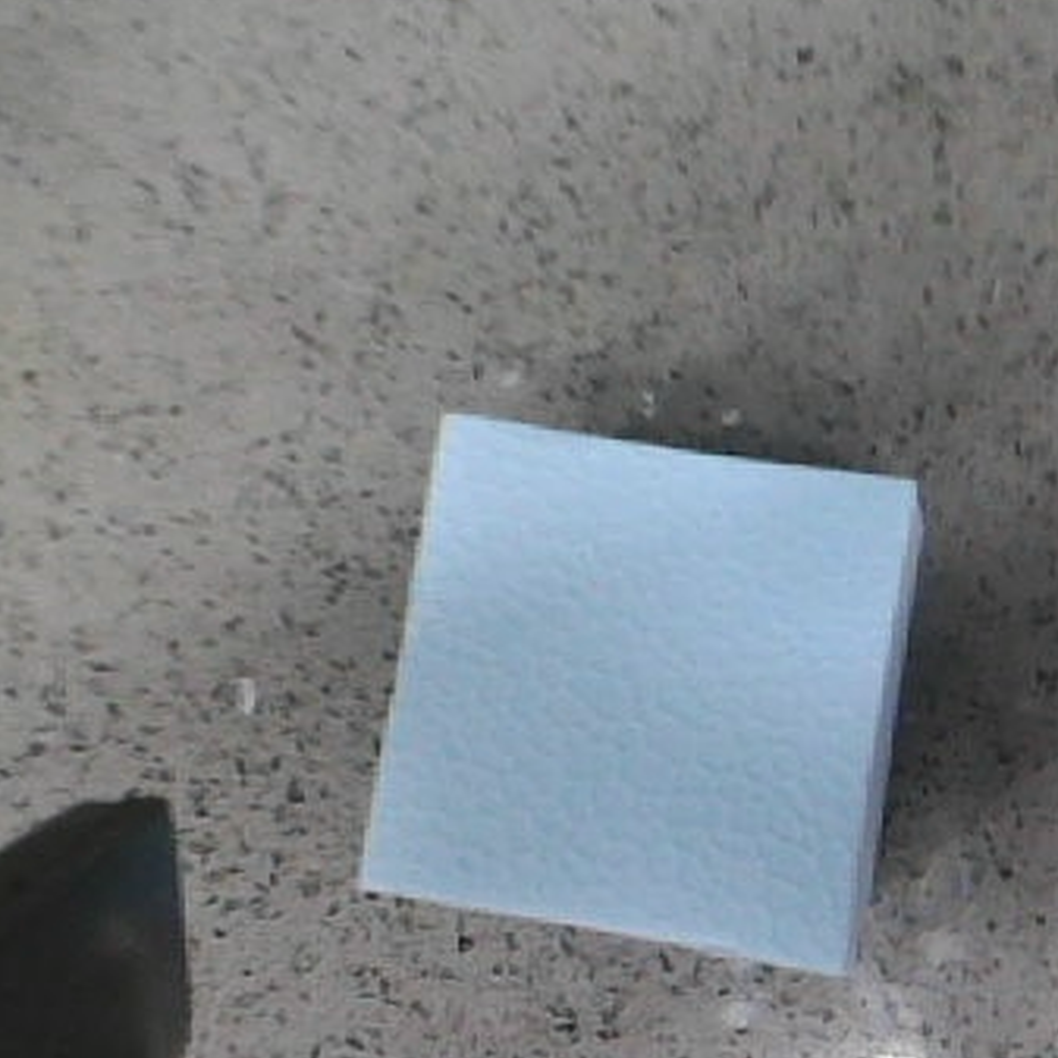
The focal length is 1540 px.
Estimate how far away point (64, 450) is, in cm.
26.3
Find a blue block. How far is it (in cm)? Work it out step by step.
Pixel: (642, 717)
Endpoints: (402, 649), (888, 730)
Span in pixels = sqrt((888 - 402)^2 + (730 - 649)^2) = 493 px
Physical span: about 6.0 cm
Depth = focal length * physical span / span in pixels = 1540 * 6.0 / 493 = 18.7 cm
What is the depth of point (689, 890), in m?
0.181
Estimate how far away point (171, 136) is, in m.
0.266
